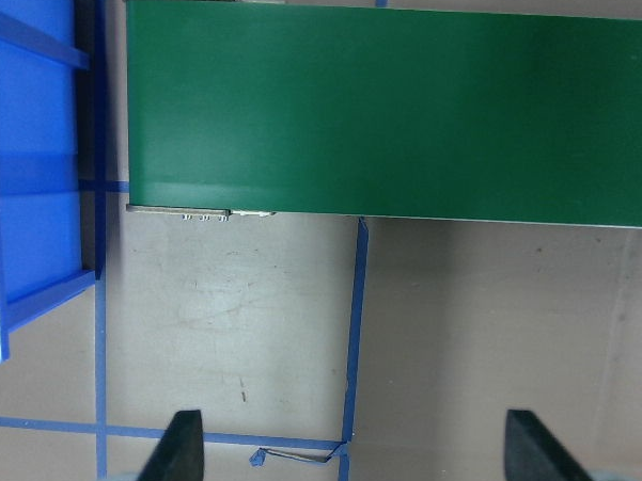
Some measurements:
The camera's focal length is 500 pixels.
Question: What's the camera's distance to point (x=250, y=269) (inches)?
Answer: About 18.1 in.

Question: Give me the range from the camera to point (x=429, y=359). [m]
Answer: Approximately 0.470 m.

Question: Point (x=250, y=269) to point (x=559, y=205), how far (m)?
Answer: Roughly 0.265 m in a straight line.

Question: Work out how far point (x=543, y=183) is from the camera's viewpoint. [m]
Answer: Its depth is about 0.374 m.

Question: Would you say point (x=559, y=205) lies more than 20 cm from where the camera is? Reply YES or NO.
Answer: YES

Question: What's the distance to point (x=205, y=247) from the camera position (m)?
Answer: Point (x=205, y=247) sits about 0.456 m away.

